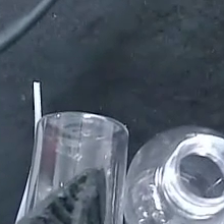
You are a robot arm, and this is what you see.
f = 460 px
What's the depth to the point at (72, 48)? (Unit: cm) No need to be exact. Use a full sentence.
The point at (72, 48) is at a depth of 26 centimetres.
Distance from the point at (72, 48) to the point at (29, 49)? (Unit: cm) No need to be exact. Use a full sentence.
The Euclidean distance from the point at (29, 49) to the point at (72, 48) measures 2 centimetres.
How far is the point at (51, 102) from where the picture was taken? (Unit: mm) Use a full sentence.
The camera is separated from the point at (51, 102) by 245 millimetres.
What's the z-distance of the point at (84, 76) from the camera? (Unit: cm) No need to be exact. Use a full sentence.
From the lens, the point at (84, 76) is about 25 centimetres away.
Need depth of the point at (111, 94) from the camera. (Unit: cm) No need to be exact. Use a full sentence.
The estimated depth of the point at (111, 94) from the camera is 25 centimetres.
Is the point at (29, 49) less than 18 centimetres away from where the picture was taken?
nope
